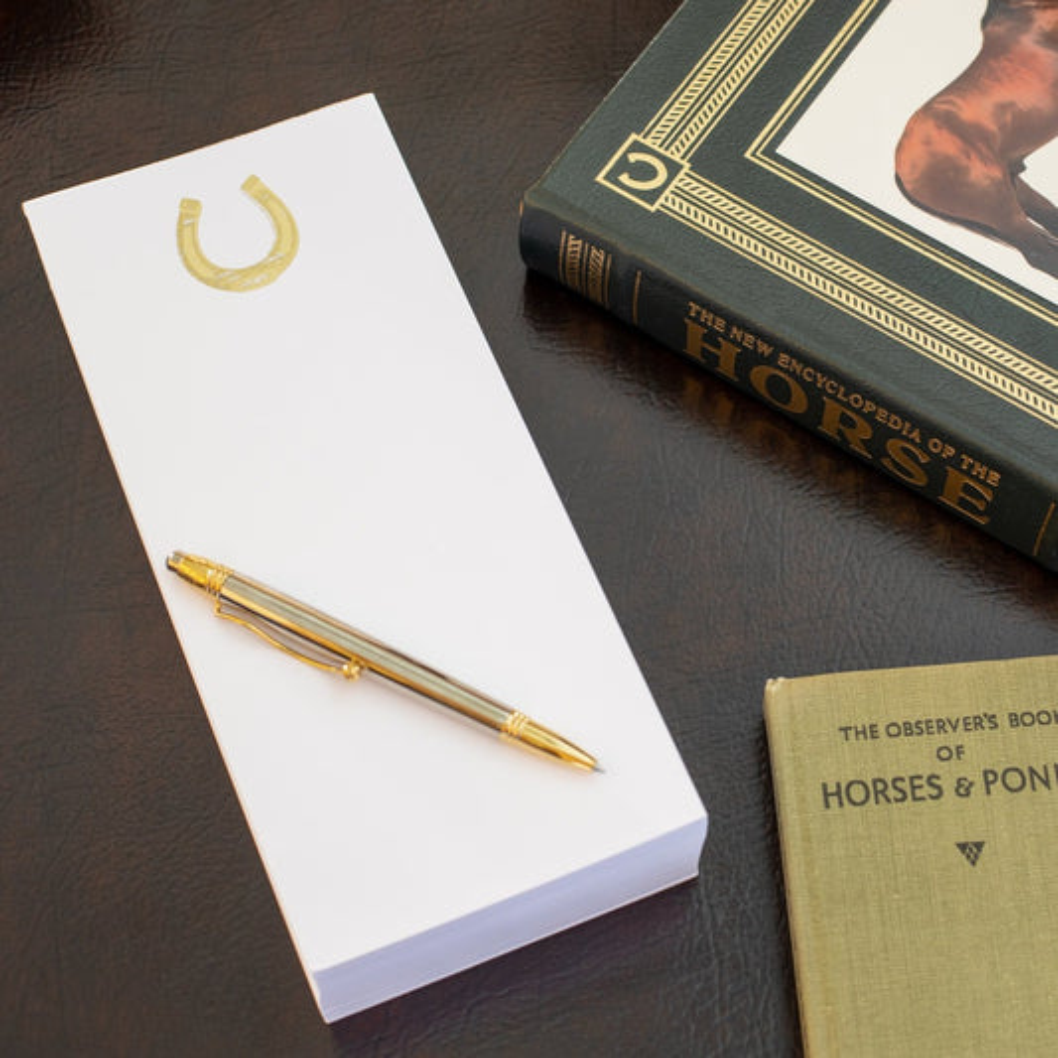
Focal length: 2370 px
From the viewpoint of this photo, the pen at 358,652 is 25.0in away.
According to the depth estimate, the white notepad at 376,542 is 25.9in from the camera.
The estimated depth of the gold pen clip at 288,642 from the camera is 25.3in.
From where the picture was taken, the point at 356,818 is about 24.5in away.
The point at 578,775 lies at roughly 24.6in from the camera.
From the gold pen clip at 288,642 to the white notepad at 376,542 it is 1.5in.
